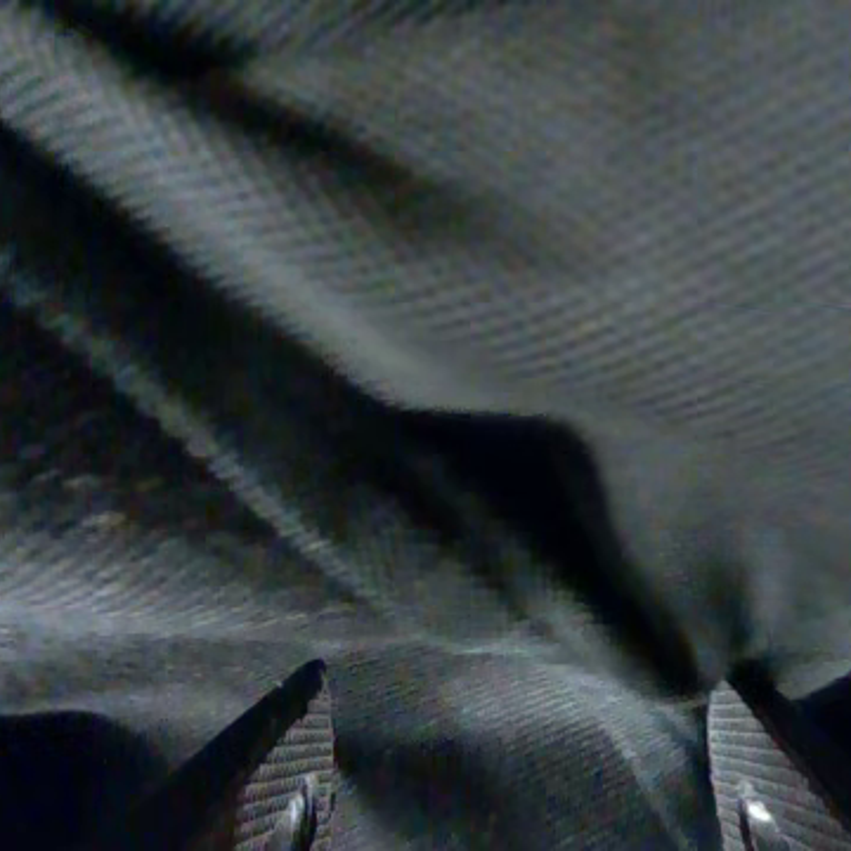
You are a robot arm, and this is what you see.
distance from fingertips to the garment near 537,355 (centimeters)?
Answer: 4.7 cm
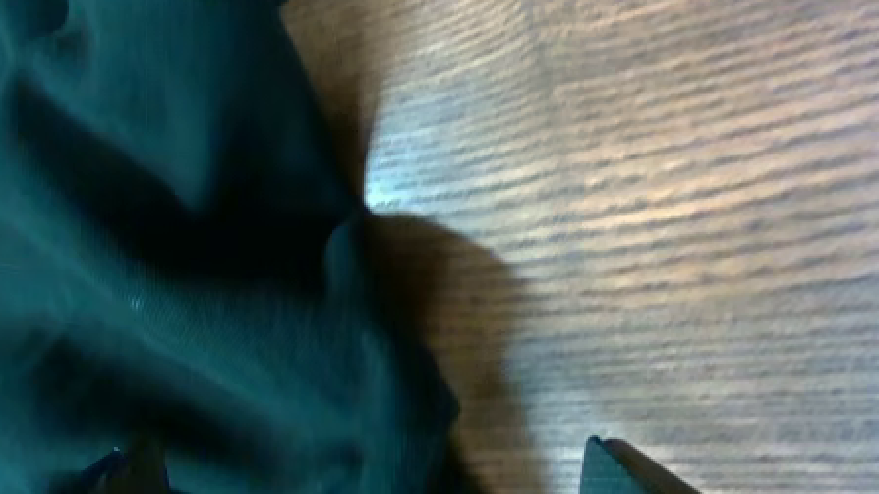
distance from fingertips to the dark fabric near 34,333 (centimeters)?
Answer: 14.8 cm
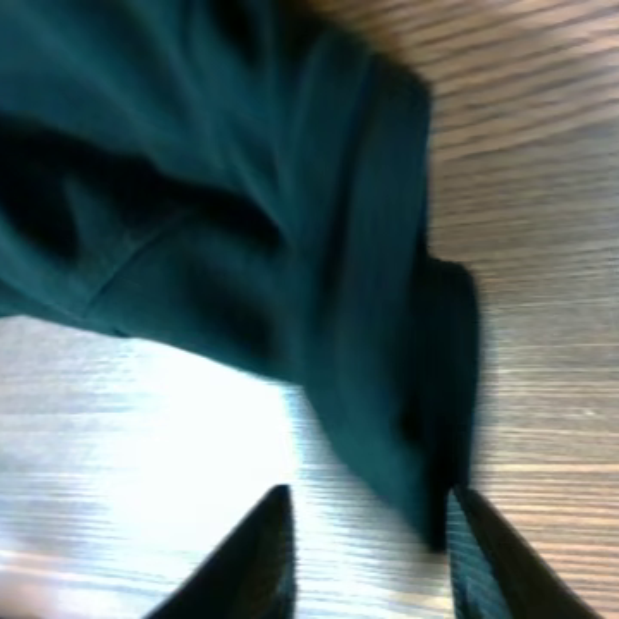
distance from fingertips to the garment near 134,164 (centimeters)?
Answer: 12.6 cm
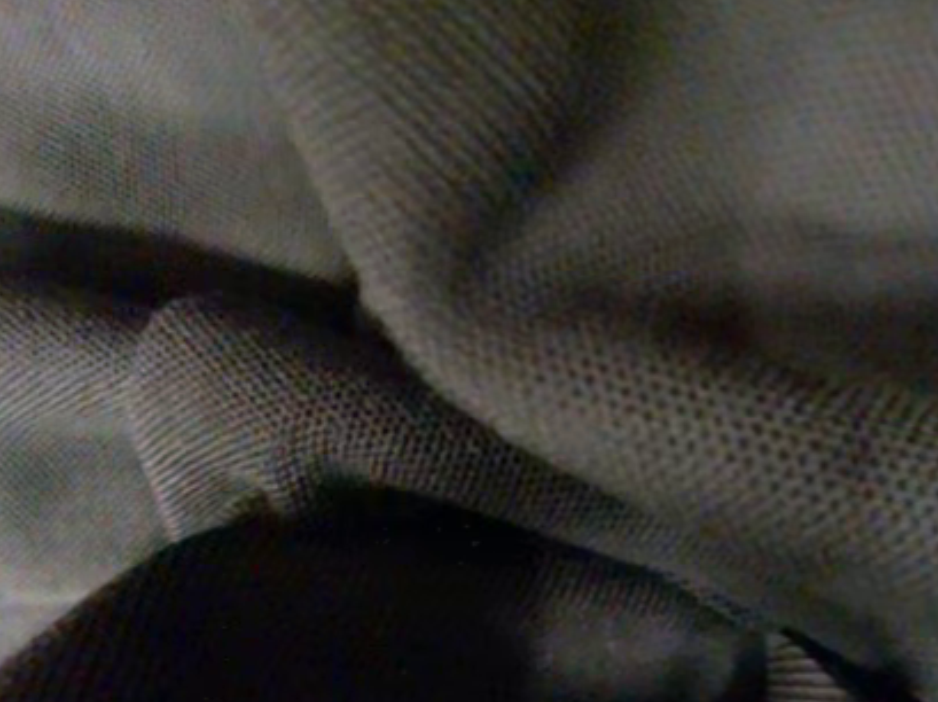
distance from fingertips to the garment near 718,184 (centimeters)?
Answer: 6.2 cm
